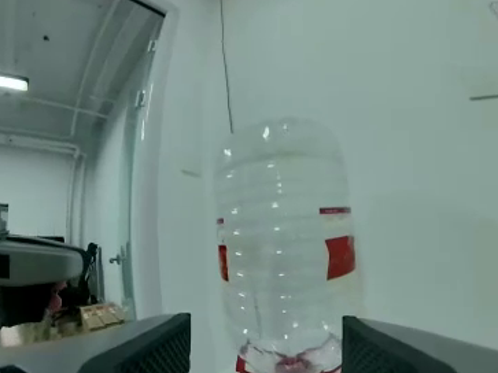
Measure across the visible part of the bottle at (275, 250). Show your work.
True size: about 20.7 cm
Endpoints: (218, 258), (353, 241)
Size in the image = sqrt((353 - 218)^2 + (258 - 241)^2) = 136 px
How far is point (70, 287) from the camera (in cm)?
235.7
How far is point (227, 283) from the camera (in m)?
0.315
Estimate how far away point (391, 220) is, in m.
0.442
